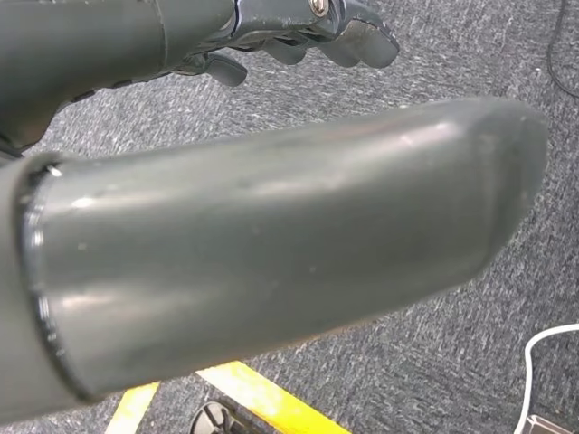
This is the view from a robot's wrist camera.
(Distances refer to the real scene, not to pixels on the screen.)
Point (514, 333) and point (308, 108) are 48.9 cm apart.
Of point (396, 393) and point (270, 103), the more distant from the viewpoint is point (270, 103).
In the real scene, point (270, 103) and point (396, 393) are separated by 54.3 cm, point to point.
